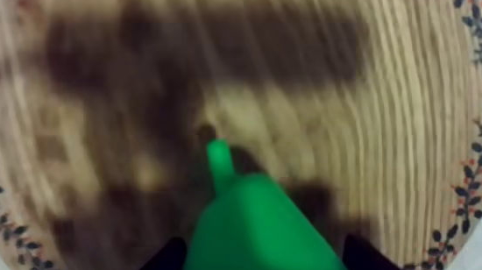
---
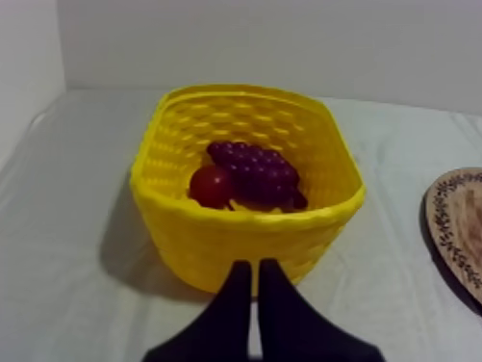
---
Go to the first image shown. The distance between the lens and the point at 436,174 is 15.9 cm.
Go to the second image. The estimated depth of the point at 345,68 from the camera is 64.4 cm.
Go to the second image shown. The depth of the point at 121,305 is 30.5 cm.
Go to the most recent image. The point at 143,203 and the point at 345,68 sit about 50.8 cm from each other.
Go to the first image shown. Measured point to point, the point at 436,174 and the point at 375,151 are 4.0 cm apart.
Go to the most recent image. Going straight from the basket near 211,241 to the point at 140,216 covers 16.3 cm.
